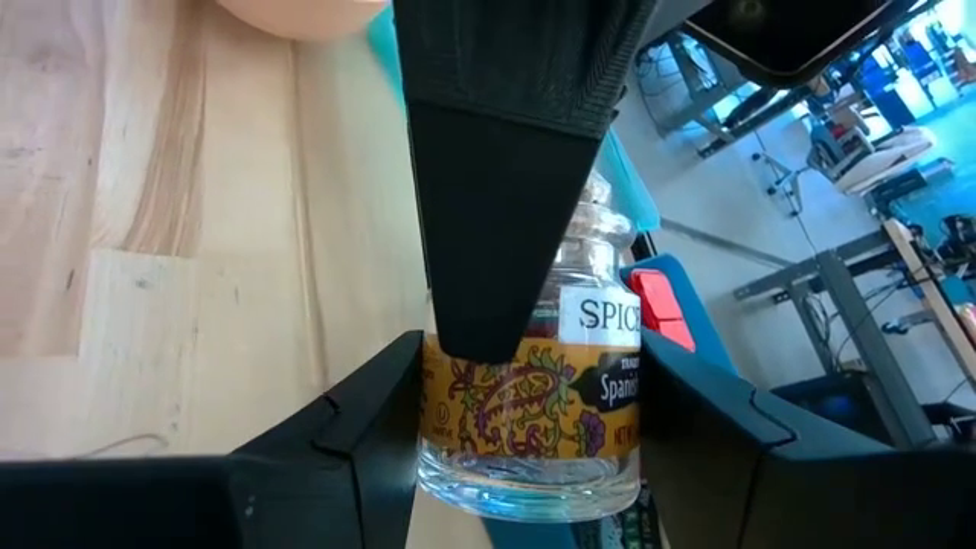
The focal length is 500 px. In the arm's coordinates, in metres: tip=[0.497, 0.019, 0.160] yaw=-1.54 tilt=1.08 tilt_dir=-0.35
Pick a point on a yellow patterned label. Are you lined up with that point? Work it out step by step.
Yellow patterned label: at (504, 400)
Where the gripper would land if it went straight down: (535, 356)
Error right in the image ≈ -0.020 m
Error up in the image ≈ -0.018 m
Image right, in the arm's axes = (cos(yaw), sin(yaw)) = (cos(-1.54), sin(-1.54)) = (0.031, -1.000)
Image up, in the arm's axes = (-sin(yaw), cos(yaw)) = (1.000, 0.031)
Move = error right × image right + error up × image up = -0.020 × (0.031, -1.000) + (-0.018) × (1.000, 0.031) = (-0.019, 0.019) m
Goal = tip + move = (0.497, 0.019) + (-0.019, 0.019) = (0.478, 0.038) m
Length of the move = √((-0.019)² + 0.019²) = 0.027 m
Lined up (within 0.02 m)? 0.027 ≥ 0.02, so no
